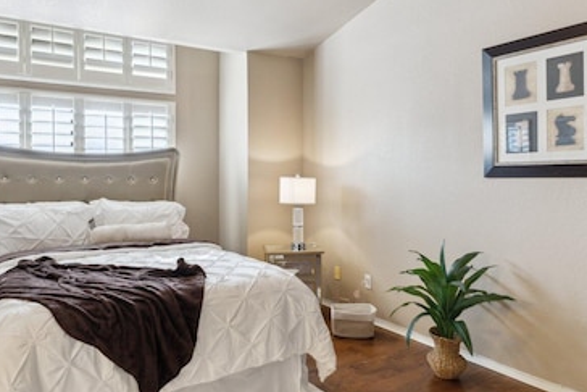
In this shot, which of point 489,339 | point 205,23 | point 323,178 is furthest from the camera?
point 323,178

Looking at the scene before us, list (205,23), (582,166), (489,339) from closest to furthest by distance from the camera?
(582,166) < (489,339) < (205,23)

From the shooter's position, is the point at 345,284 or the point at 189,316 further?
the point at 345,284

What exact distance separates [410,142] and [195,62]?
2.52 meters

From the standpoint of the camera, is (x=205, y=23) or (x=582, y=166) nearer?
(x=582, y=166)

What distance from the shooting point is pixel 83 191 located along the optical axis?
4.04 metres

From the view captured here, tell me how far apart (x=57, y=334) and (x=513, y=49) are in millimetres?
2962

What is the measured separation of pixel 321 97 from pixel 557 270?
8.47 ft

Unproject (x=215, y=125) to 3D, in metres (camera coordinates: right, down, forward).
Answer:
(-0.88, -0.80, 4.87)

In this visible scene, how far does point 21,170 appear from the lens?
372cm

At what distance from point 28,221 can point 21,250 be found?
0.81 feet

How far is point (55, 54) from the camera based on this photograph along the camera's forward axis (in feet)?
12.9

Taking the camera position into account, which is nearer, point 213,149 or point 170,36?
point 170,36

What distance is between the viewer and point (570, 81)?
103 inches

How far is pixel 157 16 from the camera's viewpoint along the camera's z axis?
11.9ft

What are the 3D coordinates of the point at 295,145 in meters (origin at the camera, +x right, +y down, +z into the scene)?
(0.01, -0.54, 4.73)

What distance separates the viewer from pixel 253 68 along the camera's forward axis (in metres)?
4.46

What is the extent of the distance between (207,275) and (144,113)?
2550 mm

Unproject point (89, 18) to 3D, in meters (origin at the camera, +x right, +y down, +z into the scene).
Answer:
(-1.73, -1.50, 3.58)

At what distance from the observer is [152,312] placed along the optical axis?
2.08m

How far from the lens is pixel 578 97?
2595 mm

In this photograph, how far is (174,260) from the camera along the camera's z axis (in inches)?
117

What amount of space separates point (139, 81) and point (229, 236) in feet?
6.12
